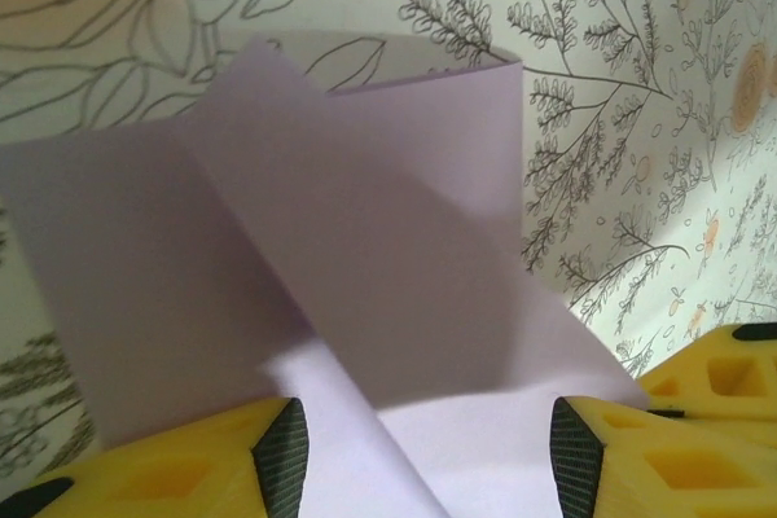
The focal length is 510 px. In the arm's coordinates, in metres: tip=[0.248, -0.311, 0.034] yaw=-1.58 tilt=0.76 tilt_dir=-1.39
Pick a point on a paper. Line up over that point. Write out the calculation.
Paper: at (171, 233)
Spot straight below the gripper: (368, 378)
Error right in the image: about -0.032 m
Error up in the image: about 0.040 m
Image right, in the arm's axes = (cos(yaw), sin(yaw)) = (cos(-1.58), sin(-1.58)) = (-0.009, -1.000)
Image up, in the arm's axes = (-sin(yaw), cos(yaw)) = (1.000, -0.009)
Move = error right * image right + error up * image up = -0.032 * (-0.009, -1.000) + 0.040 * (1.000, -0.009) = (0.040, 0.032) m
New position = tip + move = (0.248, -0.311) + (0.040, 0.032) = (0.288, -0.279) m
Length of the move = sqrt(0.040^2 + 0.032^2) = 0.051 m
Lined up already (within 0.02 m)? 0.051 >= 0.02, so no
